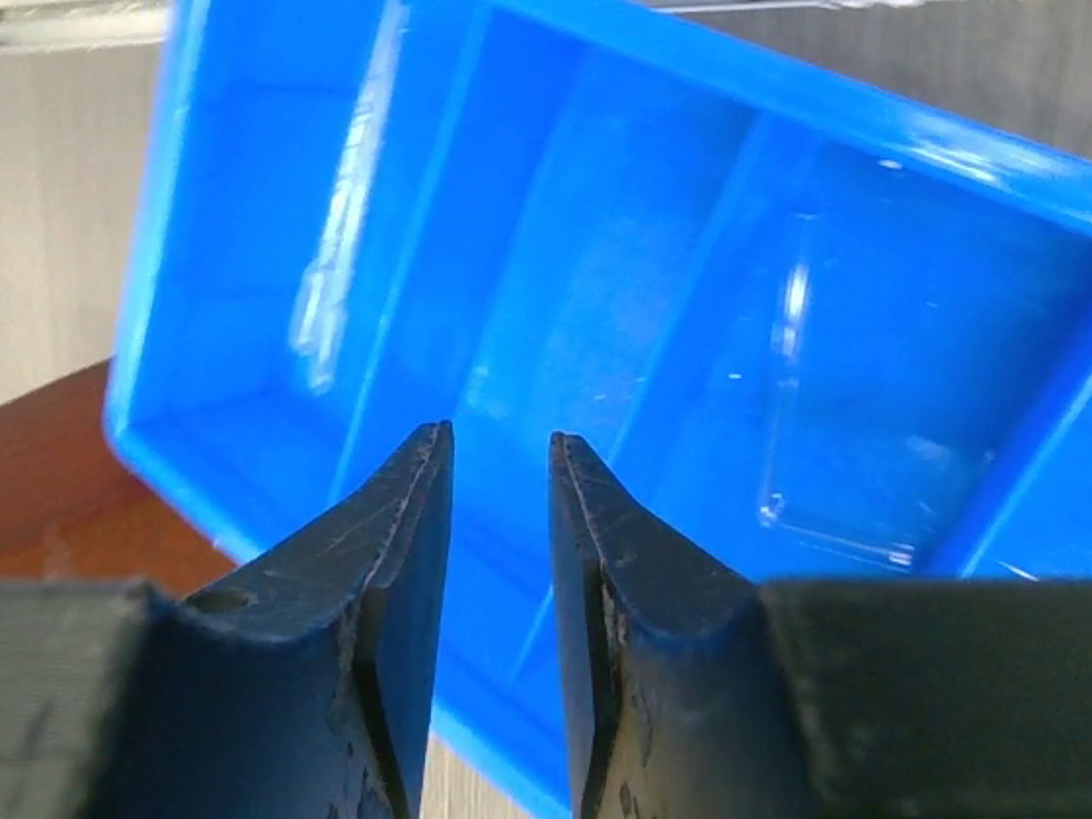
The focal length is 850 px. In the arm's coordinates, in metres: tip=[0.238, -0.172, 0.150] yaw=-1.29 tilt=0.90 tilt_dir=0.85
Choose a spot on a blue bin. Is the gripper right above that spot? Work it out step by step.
Blue bin: pixel (929, 355)
Spot straight below the gripper: (746, 354)
Gap right in the image ≈ 0.050 m
Gap up in the image ≈ 0.004 m
Image right, in the arm's axes = (cos(yaw), sin(yaw)) = (cos(-1.29), sin(-1.29)) = (0.277, -0.961)
Image up, in the arm's axes = (-sin(yaw), cos(yaw)) = (0.961, 0.277)
Move = gap right × image right + gap up × image up = 0.050 × (0.277, -0.961) + 0.004 × (0.961, 0.277) = (0.018, -0.047) m
New position = tip + move = (0.238, -0.172) + (0.018, -0.047) = (0.256, -0.219) m
Length of the move = √(0.018² + (-0.047)²) = 0.050 m
Lined up (within 0.02 m)? 0.050 ≥ 0.02, so no
